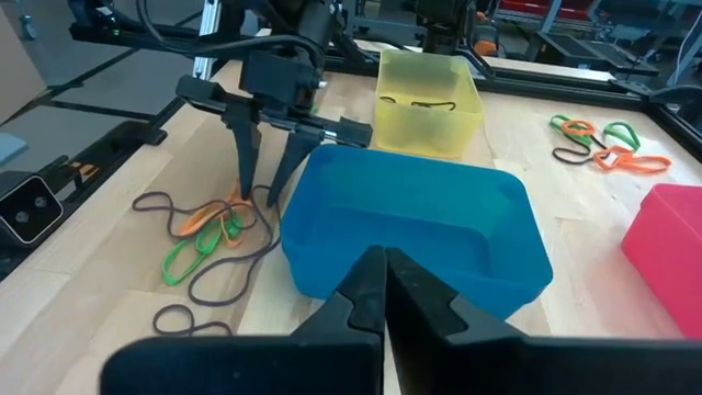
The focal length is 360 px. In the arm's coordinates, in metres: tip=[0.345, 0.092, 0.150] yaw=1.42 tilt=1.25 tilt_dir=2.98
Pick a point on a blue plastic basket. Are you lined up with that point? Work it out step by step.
Blue plastic basket: pixel (444, 210)
Where the gripper would land, going straight down: below the image
Offset right in the image ≈ 0.083 m
Offset up in the image ≈ 0.187 m
Image right, in the arm's axes = (cos(yaw), sin(yaw)) = (cos(1.42), sin(1.42)) = (0.150, 0.989)
Image up, in the arm's axes = (-sin(yaw), cos(yaw)) = (-0.989, 0.150)
Move = offset right * image right + offset up * image up = 0.083 * (0.150, 0.989) + 0.187 * (-0.989, 0.150) = (-0.172, 0.110) m
Goal = tip + move = (0.345, 0.092) + (-0.172, 0.110) = (0.173, 0.202) m
Length of the move = sqrt((-0.172)^2 + 0.110^2) = 0.204 m
Lined up (within 0.02 m)? 0.204 >= 0.02, so no
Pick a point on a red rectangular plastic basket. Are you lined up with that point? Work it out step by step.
Red rectangular plastic basket: pixel (661, 245)
Where the gripper would land, going straight down: below the image
Offset right in the image ≈ 0.261 m
Offset up in the image ≈ 0.140 m
Image right, in the arm's axes = (cos(yaw), sin(yaw)) = (cos(1.42), sin(1.42)) = (0.150, 0.989)
Image up, in the arm's axes = (-sin(yaw), cos(yaw)) = (-0.989, 0.150)
Move = offset right * image right + offset up * image up = 0.261 * (0.150, 0.989) + 0.140 * (-0.989, 0.150) = (-0.099, 0.279) m
Goal = tip + move = (0.345, 0.092) + (-0.099, 0.279) = (0.246, 0.371) m
Length of the move = sqrt((-0.099)^2 + 0.279^2) = 0.296 m
Lined up (within 0.02 m)? 0.296 >= 0.02, so no
